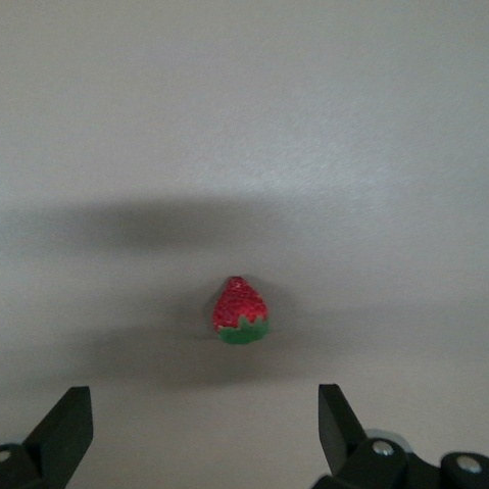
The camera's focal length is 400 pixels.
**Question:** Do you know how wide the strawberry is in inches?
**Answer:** 1.2

